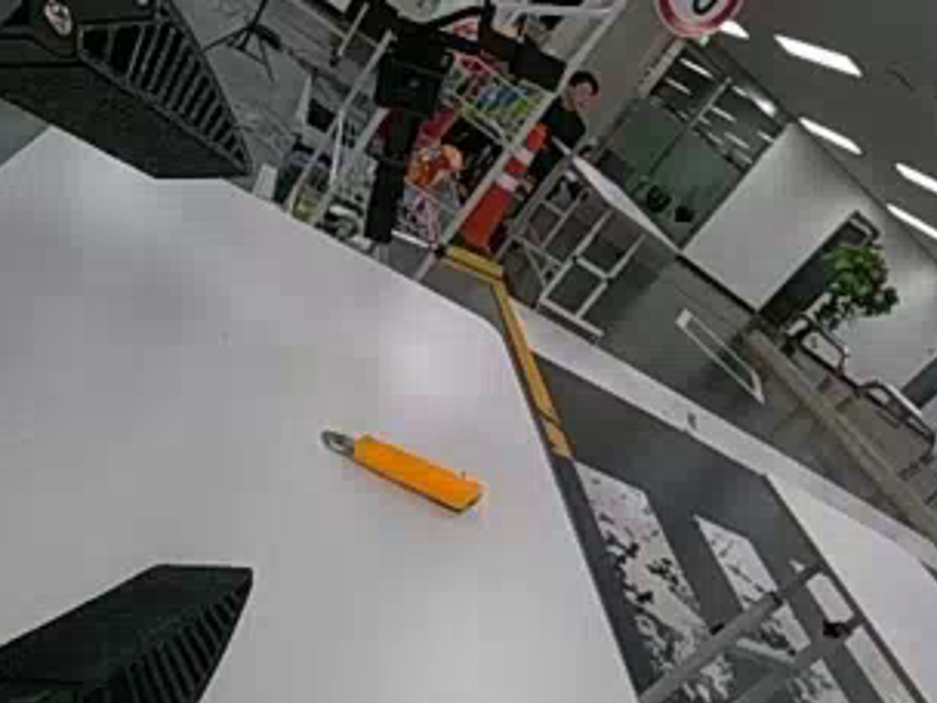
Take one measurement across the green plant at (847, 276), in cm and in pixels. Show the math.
Physical span ≈ 73.5 cm
Opposite edges: (839, 249), (859, 317)
Span in the image = sqrt((859 - 839)^2 + (317 - 249)^2) = 71 px
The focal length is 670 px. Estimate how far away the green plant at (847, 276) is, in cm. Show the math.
Distance from the camera = focal length * physical span / span in the image = 670 * 73.5 / 71 = 693.6 cm
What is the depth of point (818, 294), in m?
6.916
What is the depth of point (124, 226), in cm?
62.1
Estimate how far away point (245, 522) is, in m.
0.446
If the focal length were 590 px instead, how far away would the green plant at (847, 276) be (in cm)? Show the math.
Distance from the camera = focal length * physical span / span in the image = 590 * 73.5 / 71 = 610.8 cm
